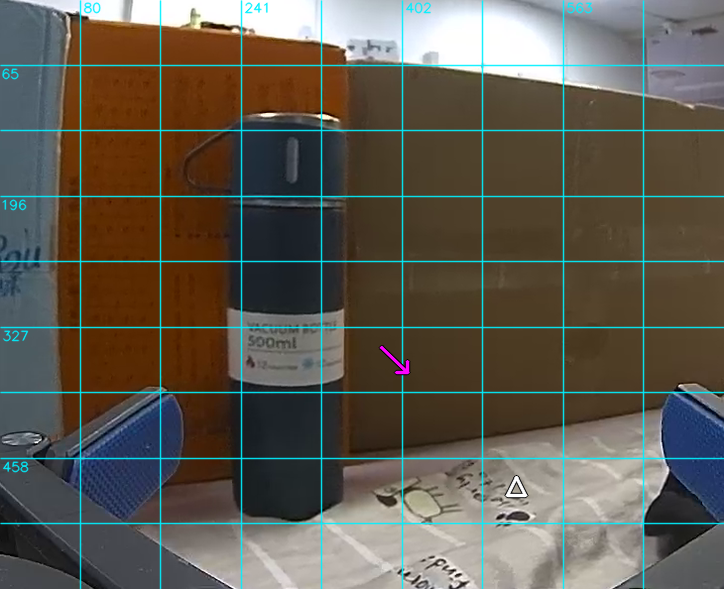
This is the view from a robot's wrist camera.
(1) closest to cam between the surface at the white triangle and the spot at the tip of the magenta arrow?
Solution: The surface at the white triangle.
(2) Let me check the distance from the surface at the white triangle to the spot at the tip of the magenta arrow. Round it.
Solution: Around 0.12 m.
